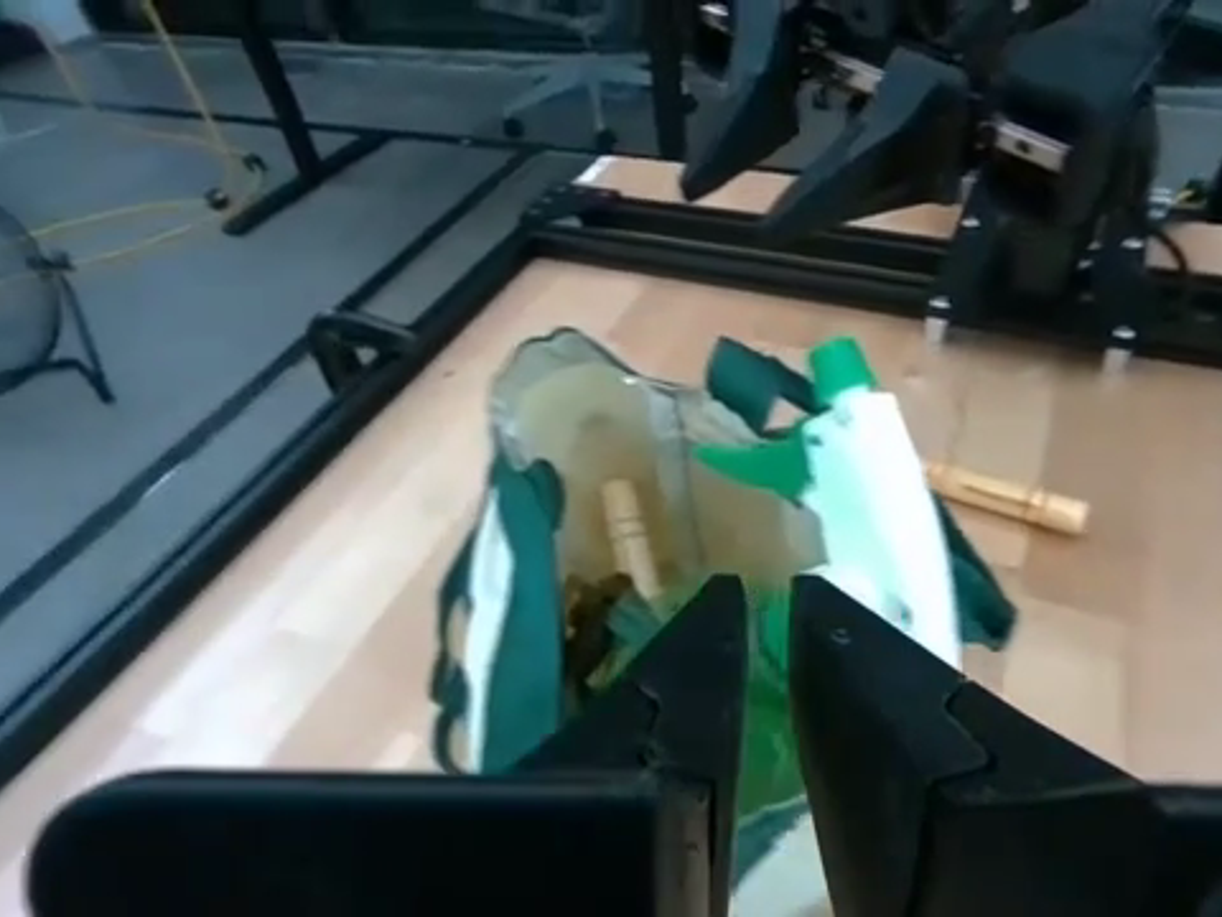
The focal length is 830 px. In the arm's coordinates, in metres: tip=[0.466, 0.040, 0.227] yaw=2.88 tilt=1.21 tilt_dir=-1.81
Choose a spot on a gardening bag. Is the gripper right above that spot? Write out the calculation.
Gardening bag: pixel (594, 424)
Spot straight below the gripper: below the picture
Offset right in the picture ≈ -0.051 m
Offset up in the picture ≈ 0.187 m
Picture right, in the arm's axes = (cos(yaw), sin(yaw)) = (cos(2.88), sin(2.88)) = (-0.966, 0.259)
Picture up, in the arm's axes = (-sin(yaw), cos(yaw)) = (-0.259, -0.966)
Move = offset right * picture right + offset up * picture up = -0.051 * (-0.966, 0.259) + 0.187 * (-0.259, -0.966) = (0.001, -0.194) m
Target = tip + move = (0.466, 0.040) + (0.001, -0.194) = (0.467, -0.154) m
Length of the move = sqrt(0.001^2 + (-0.194)^2) = 0.194 m
Lined up (within 0.02 m)? 0.194 >= 0.02, so no
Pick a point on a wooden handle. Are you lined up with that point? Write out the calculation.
Wooden handle: pixel (1014, 500)
Spot straight below the gripper: below the picture
Offset right in the picture ≈ 0.143 m
Offset up in the picture ≈ 0.226 m
Picture right, in the arm's axes = (cos(yaw), sin(yaw)) = (cos(2.88), sin(2.88)) = (-0.966, 0.259)
Picture up, in the arm's axes = (-sin(yaw), cos(yaw)) = (-0.259, -0.966)
Move = offset right * picture right + offset up * picture up = 0.143 * (-0.966, 0.259) + 0.226 * (-0.259, -0.966) = (-0.197, -0.181) m
Target = tip + move = (0.466, 0.040) + (-0.197, -0.181) = (0.269, -0.141) m
Length of the move = sqrt((-0.197)^2 + (-0.181)^2) = 0.268 m
Lined up (within 0.02 m)? 0.268 >= 0.02, so no
